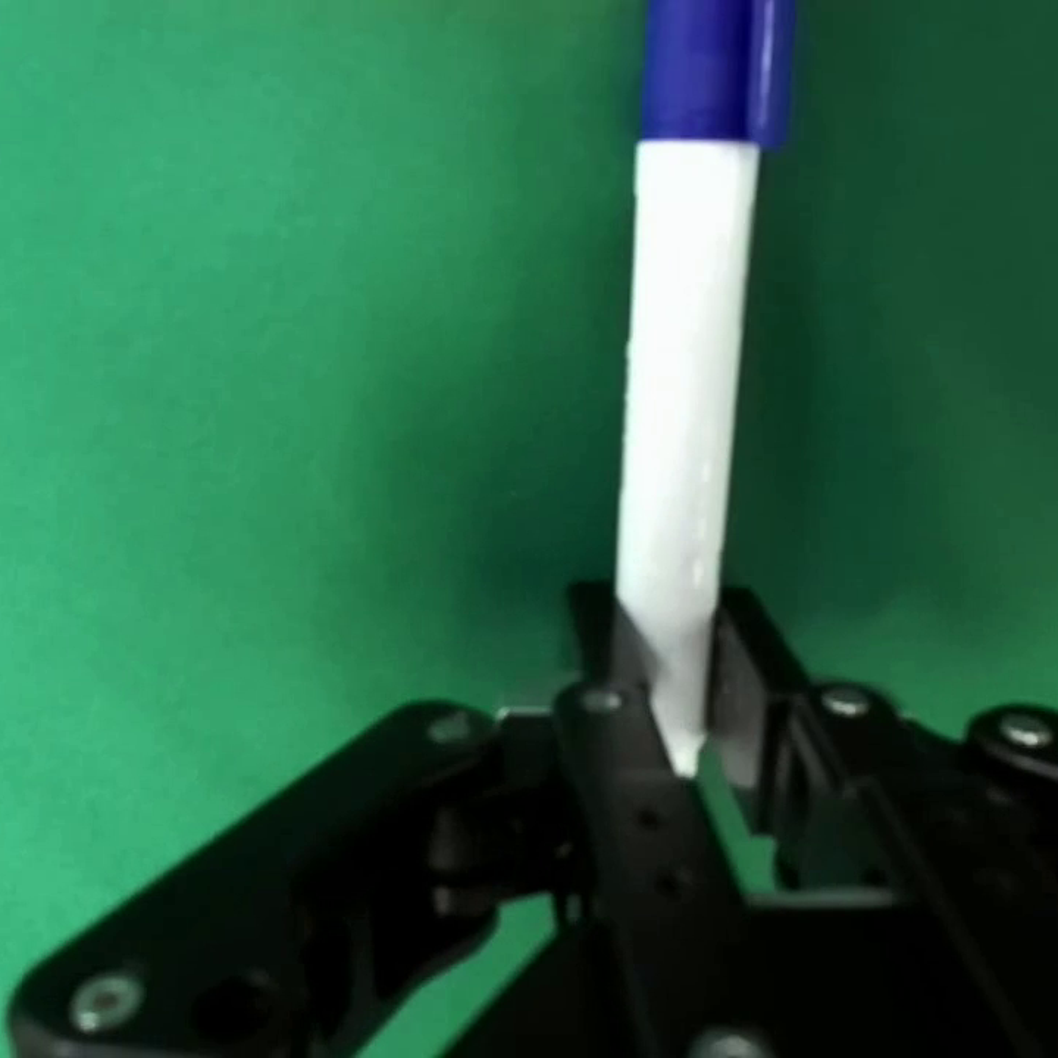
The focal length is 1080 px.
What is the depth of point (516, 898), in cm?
12.5
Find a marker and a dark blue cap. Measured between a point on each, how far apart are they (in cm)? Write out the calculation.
Marker: pixel (675, 343), depth ≈ 14.2 cm
Dark blue cap: pixel (700, 97), depth ≈ 13.2 cm
Gap in the image plane ≈ 2.8 cm
Depth gap = 14.2 − 13.2 = 1.0 cm
Distance = √(gap in the image plane² + depth gap²) = √(2.8² + 1.0²) = 3.0 cm
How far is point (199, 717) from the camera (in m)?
0.176
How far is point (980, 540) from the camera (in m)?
0.168
